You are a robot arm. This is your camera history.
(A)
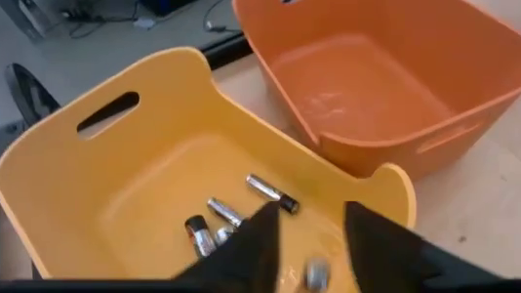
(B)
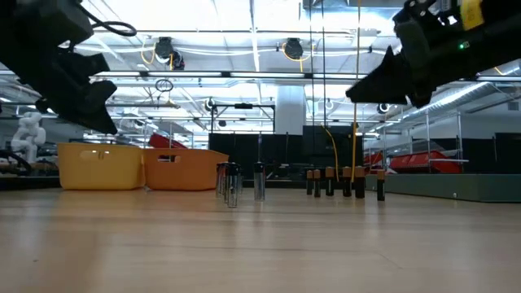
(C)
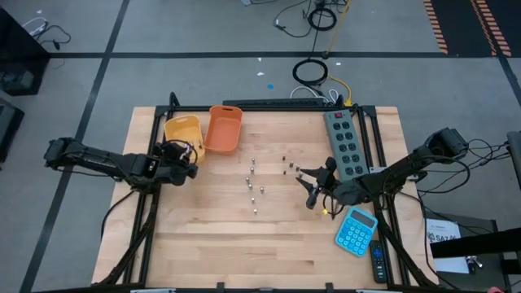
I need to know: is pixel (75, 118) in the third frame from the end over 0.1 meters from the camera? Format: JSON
{"estimate": true}
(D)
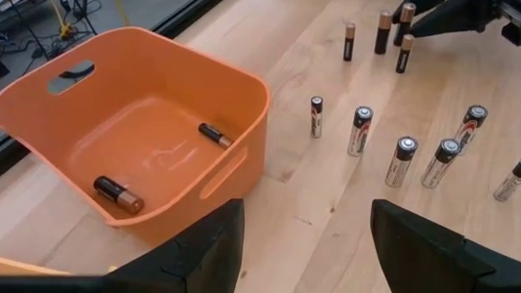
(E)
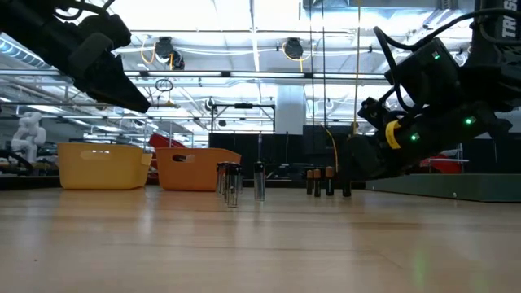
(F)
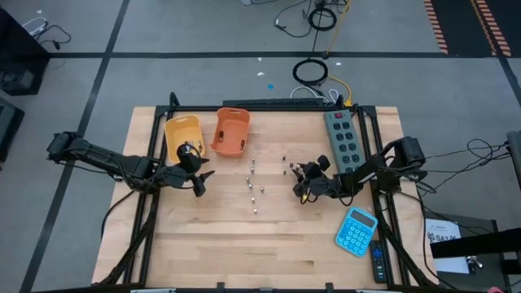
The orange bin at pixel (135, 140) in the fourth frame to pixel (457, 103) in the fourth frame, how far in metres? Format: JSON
{"estimate_m": 0.326}
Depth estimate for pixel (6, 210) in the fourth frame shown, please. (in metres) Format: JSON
{"estimate_m": 0.292}
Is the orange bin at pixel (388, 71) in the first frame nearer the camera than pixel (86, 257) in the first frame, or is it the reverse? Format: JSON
{"estimate": "pixel (86, 257) in the first frame"}
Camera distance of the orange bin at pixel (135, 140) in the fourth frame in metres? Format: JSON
{"estimate_m": 0.325}
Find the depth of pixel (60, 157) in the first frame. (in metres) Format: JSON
{"estimate_m": 0.206}
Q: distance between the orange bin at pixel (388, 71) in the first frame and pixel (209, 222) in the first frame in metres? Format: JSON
{"estimate_m": 0.212}
